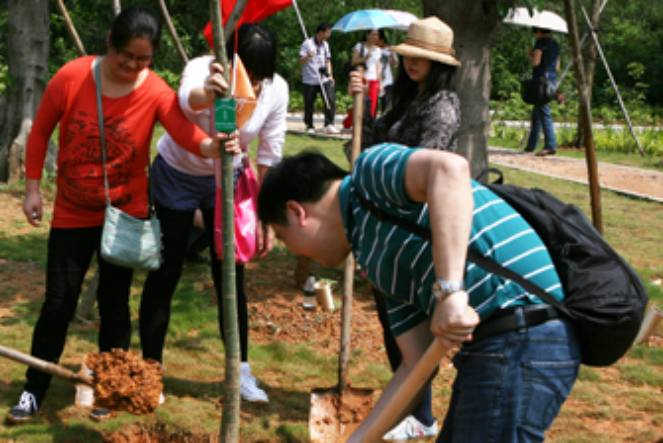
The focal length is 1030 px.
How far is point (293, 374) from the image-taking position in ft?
19.3

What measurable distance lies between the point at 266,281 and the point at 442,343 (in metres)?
5.15

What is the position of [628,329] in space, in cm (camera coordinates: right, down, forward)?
(79, 29, 287)

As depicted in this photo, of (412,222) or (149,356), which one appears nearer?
(412,222)

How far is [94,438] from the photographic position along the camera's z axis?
15.3 ft

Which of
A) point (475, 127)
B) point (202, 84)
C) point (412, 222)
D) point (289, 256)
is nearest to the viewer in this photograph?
point (412, 222)

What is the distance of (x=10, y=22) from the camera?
10.0m

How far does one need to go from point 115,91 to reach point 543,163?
38.4 ft

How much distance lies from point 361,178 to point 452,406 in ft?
2.33

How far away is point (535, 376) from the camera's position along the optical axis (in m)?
2.80

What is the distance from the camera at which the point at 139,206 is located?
15.6 ft

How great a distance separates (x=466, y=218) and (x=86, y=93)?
8.37ft

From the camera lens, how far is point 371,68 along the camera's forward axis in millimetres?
14399

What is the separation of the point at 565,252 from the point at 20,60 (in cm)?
826

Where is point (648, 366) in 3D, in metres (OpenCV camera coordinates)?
(1.88, 0.88, 6.42)

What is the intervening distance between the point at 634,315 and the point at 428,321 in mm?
547

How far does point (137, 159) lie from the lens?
471 cm

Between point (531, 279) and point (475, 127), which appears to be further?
point (475, 127)

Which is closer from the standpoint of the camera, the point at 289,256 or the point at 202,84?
the point at 202,84

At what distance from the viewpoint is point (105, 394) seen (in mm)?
4651

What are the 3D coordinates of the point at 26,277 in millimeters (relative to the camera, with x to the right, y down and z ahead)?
(-2259, 414, 7453)

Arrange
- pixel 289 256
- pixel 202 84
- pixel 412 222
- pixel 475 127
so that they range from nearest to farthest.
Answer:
pixel 412 222 → pixel 202 84 → pixel 475 127 → pixel 289 256

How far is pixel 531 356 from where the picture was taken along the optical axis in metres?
2.80
